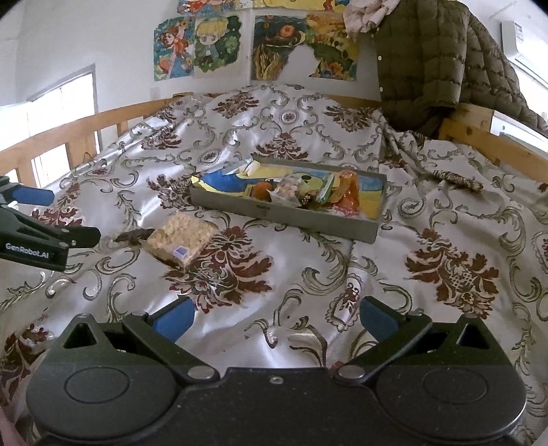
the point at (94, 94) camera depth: 114.4 cm.
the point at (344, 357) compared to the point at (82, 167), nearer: The point at (344, 357).
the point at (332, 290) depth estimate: 30.8 cm.
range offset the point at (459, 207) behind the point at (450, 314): 15.3 cm.
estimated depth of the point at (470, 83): 56.6 cm.
